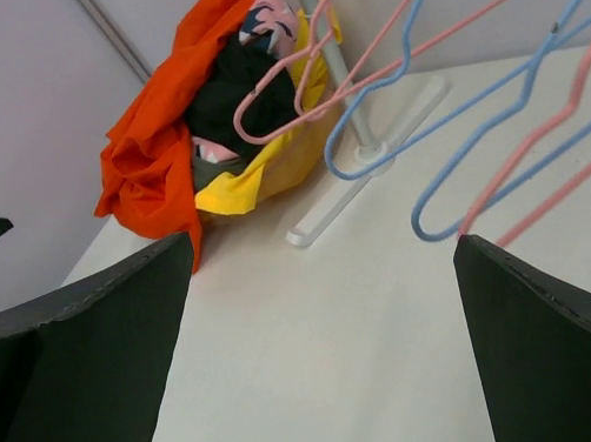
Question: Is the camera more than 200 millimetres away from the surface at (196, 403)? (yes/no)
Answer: Yes

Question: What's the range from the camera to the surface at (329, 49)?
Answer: Approx. 54.6 centimetres

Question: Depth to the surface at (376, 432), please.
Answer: Approx. 39.0 centimetres

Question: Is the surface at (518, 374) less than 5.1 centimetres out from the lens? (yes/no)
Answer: No

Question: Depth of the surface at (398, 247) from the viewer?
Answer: Approx. 51.0 centimetres

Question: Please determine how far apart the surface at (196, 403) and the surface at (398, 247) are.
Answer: Approx. 28.7 centimetres

